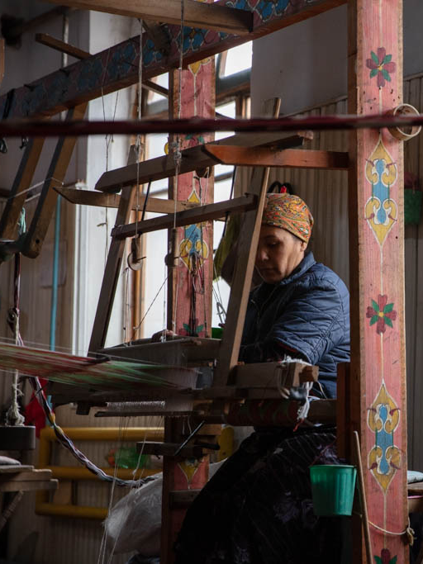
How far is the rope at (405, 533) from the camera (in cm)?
259.2
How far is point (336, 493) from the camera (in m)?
2.408
